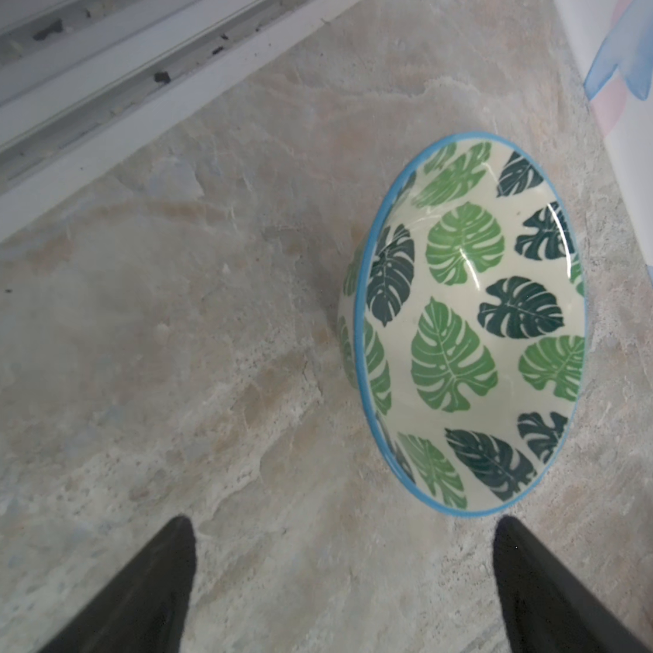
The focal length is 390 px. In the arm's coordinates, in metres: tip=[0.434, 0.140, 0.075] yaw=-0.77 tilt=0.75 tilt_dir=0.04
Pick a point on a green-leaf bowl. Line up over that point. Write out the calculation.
Green-leaf bowl: pixel (465, 321)
Going straight down, the gripper lands at: (255, 463)
Gap right in the picture: about 0.099 m
Gap up in the picture: about 0.050 m
Picture right, in the arm's axes = (cos(yaw), sin(yaw)) = (cos(-0.77), sin(-0.77)) = (0.718, -0.696)
Picture up, in the arm's axes = (-sin(yaw), cos(yaw)) = (0.696, 0.718)
Move = gap right * picture right + gap up * picture up = 0.099 * (0.718, -0.696) + 0.050 * (0.696, 0.718) = (0.106, -0.033) m
New position = tip + move = (0.434, 0.140) + (0.106, -0.033) = (0.540, 0.107) m
Distance to move = sqrt(0.106^2 + (-0.033)^2) = 0.111 m
Lined up to begin with (within 0.02 m)? 0.111 >= 0.02, so no
